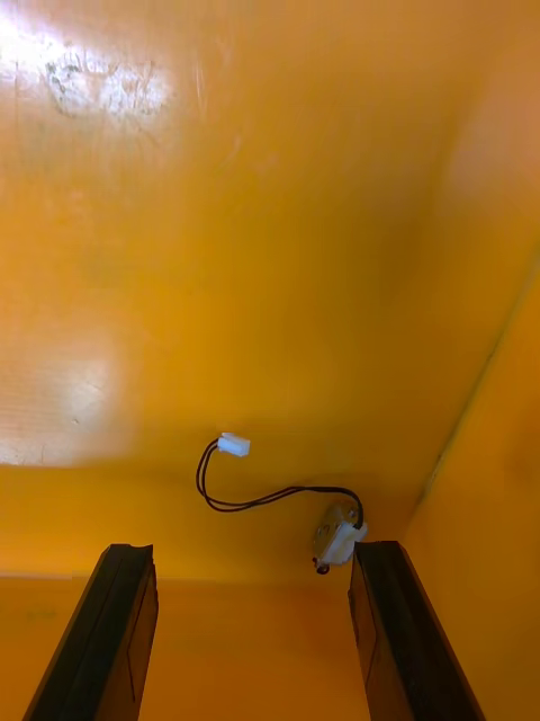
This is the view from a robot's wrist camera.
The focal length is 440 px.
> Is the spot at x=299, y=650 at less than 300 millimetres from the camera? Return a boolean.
true
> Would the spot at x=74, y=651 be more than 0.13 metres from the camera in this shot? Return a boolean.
false
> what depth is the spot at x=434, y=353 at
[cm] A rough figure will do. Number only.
13
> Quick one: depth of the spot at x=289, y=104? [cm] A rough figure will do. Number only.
10
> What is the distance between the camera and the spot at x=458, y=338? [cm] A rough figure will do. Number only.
13
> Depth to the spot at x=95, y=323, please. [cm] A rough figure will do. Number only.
11
